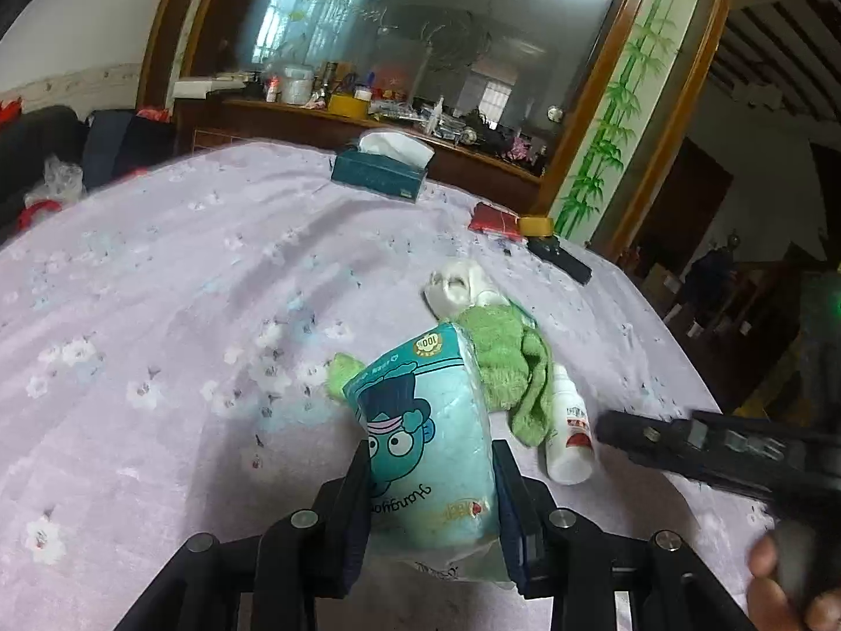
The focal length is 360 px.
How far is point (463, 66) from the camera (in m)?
0.770
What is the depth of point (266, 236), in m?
0.313
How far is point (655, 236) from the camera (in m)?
3.837
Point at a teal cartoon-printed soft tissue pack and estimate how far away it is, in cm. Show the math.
Pixel: (418, 402)
Edge pixels: (370, 458), (490, 439)
Apparent size = √((490 - 370)² + (458 - 439)²) = 121 px
Physical size ≈ 3.8 cm
Distance from the camera = focal length · physical size / apparent size = 360 · 3.8 / 121 = 11.3 cm
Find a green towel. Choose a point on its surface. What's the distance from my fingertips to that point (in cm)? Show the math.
Where the fingertips would meet: pixel (433, 451), depth ≈ 13.1 cm
Green towel: pixel (512, 355), depth ≈ 20.8 cm
Ahead = object depth - fingertip depth = 20.8 - 13.1 = 7.7 cm
Right of the fingertips ≈ 4.6 cm
Down from the fingertips ≈ -3.6 cm
Distance = √(ahead² + right² + down²) = √(7.7² + 4.6² + (-3.6)²) = 9.7 cm
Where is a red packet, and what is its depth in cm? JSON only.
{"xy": [486, 218], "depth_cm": 57.3}
